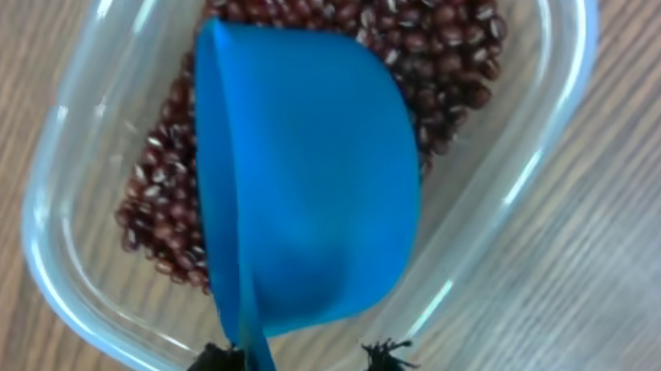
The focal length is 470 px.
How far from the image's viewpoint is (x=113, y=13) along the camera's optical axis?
184mm

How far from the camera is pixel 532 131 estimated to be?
193mm

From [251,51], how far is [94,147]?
0.371 ft

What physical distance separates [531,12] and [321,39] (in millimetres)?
97

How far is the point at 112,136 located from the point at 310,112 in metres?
0.117

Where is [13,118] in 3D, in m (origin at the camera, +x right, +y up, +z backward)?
(-0.135, 0.029, -0.193)

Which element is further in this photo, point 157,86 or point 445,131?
point 157,86

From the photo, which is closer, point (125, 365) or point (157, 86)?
point (157, 86)

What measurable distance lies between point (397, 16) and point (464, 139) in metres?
0.070

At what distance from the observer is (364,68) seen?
0.132m

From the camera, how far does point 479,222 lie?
202 mm

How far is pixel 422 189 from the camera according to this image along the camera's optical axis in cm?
19.9

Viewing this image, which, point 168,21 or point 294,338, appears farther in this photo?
point 294,338

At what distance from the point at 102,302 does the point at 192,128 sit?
4.33 inches

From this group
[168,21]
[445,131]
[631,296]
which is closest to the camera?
[445,131]

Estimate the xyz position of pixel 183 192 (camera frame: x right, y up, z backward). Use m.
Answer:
(-0.050, -0.002, -0.159)

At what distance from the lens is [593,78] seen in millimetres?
189

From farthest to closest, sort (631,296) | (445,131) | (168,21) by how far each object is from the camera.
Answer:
(631,296)
(168,21)
(445,131)

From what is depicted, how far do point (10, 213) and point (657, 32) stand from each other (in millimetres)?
278

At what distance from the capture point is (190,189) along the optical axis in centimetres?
15.8

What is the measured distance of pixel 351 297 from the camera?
0.403ft

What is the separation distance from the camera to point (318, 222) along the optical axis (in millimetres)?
113

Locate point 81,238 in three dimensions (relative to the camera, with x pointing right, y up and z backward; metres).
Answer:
(-0.112, -0.024, -0.204)
